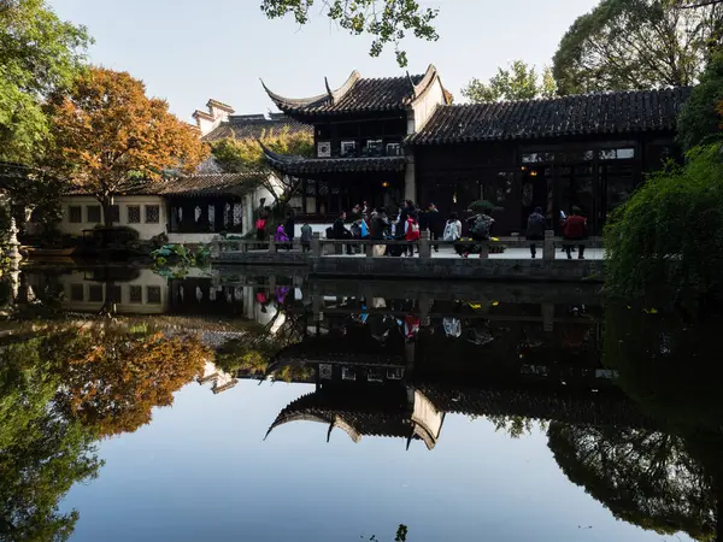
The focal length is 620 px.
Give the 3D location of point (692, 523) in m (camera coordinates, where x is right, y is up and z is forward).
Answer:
(1.79, -1.36, 3.37)

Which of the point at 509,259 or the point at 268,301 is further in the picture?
the point at 509,259

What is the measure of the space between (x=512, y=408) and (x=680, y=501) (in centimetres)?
179

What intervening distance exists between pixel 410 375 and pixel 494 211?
1600 cm

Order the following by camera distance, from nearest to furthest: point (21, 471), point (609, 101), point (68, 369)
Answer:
point (21, 471)
point (68, 369)
point (609, 101)

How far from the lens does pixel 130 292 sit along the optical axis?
592 inches

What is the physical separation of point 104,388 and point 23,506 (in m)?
2.40

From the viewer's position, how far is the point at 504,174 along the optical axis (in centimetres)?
2152

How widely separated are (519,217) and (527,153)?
2177mm

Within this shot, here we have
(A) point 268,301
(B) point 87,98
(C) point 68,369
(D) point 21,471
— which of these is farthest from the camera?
(B) point 87,98

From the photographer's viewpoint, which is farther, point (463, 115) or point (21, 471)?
point (463, 115)

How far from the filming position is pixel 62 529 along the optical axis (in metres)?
3.38

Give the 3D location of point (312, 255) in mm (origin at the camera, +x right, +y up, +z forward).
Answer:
(-1385, 428, 17703)

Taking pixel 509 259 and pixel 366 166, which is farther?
pixel 366 166

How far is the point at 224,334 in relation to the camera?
30.3 ft

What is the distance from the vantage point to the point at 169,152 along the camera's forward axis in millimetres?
29609

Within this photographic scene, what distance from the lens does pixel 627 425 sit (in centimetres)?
473

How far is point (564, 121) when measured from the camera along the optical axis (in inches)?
816

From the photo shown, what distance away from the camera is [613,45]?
25.4 m

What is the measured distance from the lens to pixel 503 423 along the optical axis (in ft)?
16.4

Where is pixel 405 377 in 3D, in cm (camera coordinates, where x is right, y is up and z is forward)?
(44, -108, 630)

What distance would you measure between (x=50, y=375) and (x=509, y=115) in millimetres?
19187

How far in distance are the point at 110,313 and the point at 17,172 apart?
20.8 metres
